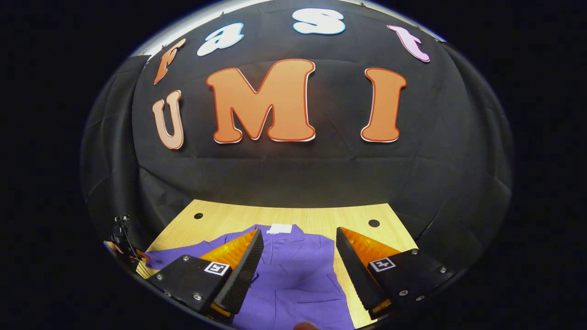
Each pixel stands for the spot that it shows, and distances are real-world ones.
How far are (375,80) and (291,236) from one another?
674mm

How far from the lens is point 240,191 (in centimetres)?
63.8

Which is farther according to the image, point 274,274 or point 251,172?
point 251,172

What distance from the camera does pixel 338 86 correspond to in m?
0.36

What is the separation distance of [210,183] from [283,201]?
1.189ft

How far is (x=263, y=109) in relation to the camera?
0.41 m

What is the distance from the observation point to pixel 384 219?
55.6 centimetres

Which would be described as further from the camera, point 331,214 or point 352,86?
point 331,214

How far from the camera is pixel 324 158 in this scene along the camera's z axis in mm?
507

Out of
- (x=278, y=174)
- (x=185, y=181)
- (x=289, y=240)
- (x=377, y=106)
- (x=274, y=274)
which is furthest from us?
(x=185, y=181)

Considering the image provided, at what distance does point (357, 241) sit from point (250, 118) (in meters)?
0.45

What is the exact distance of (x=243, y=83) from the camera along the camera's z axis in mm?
360

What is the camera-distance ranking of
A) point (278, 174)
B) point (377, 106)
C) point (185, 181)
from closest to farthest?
1. point (377, 106)
2. point (278, 174)
3. point (185, 181)

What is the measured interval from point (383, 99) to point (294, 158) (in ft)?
1.27

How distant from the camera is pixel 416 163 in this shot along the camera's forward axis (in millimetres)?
486

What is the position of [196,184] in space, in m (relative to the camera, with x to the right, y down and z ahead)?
(-0.497, 0.087, 0.633)

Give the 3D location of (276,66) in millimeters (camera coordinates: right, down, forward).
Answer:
(-49, -339, 328)

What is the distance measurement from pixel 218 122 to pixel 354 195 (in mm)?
643

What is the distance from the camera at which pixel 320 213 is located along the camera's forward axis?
64.7cm

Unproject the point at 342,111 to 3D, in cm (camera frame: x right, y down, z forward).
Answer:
(14.7, -20.0, 40.1)

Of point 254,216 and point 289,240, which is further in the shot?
point 254,216

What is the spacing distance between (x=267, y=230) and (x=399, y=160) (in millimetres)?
624

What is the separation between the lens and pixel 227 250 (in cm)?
9.6
